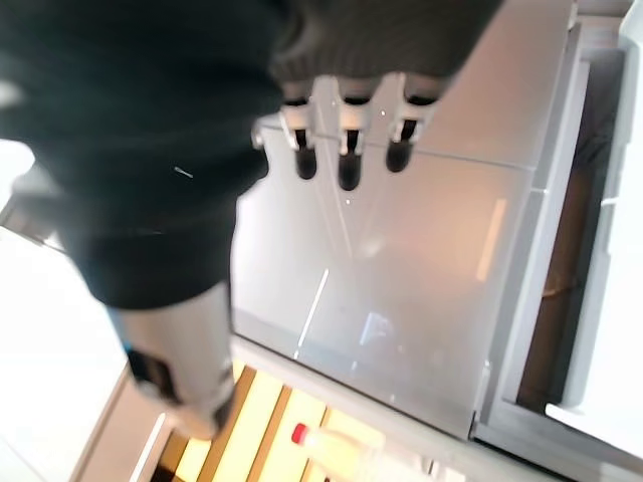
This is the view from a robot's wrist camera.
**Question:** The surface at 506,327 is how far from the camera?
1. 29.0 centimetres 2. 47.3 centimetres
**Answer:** 2

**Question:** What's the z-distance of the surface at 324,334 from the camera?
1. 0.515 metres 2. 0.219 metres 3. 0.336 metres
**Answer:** 1

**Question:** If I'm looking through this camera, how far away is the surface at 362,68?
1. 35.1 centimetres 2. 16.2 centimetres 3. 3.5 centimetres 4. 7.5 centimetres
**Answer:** 4

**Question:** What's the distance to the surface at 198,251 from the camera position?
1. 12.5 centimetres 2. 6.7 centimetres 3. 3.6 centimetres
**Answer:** 2

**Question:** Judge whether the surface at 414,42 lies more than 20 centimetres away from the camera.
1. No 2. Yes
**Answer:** 1

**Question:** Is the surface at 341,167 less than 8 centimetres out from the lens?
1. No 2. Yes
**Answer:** 1

